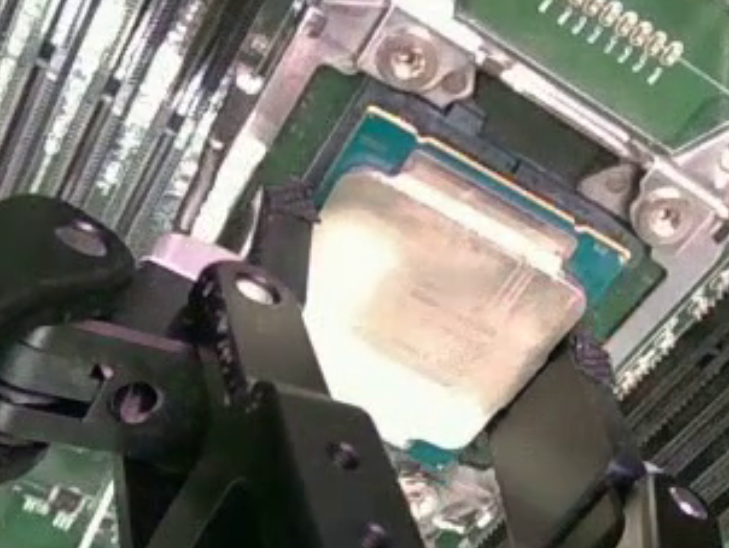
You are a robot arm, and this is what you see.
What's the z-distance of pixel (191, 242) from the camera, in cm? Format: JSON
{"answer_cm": 12.6}
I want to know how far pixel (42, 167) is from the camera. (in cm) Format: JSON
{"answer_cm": 15.1}
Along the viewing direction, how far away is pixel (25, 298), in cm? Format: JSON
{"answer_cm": 9.1}
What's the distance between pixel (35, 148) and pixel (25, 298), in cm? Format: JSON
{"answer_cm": 6.5}
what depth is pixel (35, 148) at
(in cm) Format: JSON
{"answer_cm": 14.9}
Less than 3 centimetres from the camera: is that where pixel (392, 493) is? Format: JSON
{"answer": false}
